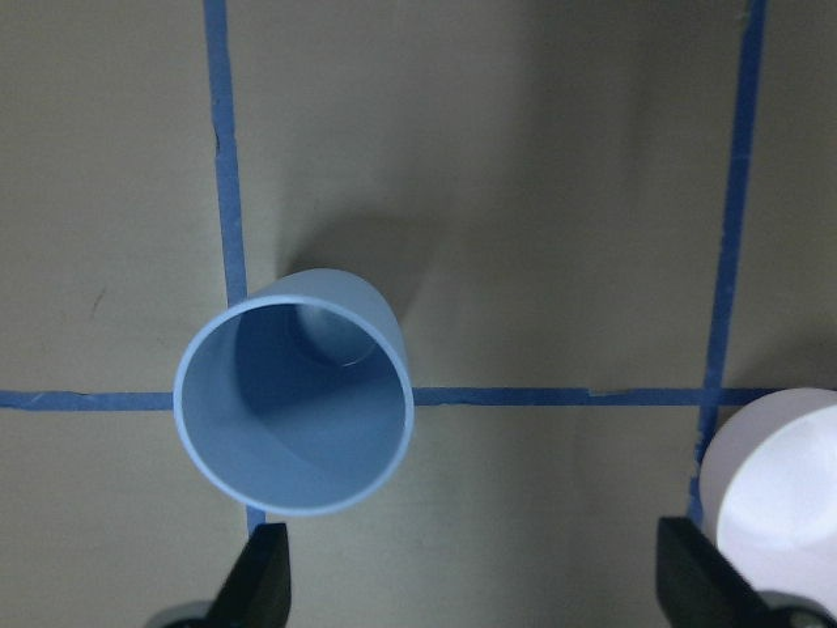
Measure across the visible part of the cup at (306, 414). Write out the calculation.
Actual size ≈ 8.1 cm
Endpoints: (248, 298), (351, 504)
Size in the image = √((351 − 248)² + (504 − 298)²) = 230 px
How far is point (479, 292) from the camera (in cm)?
29.6
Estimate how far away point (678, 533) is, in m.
0.134
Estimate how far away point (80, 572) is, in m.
0.333
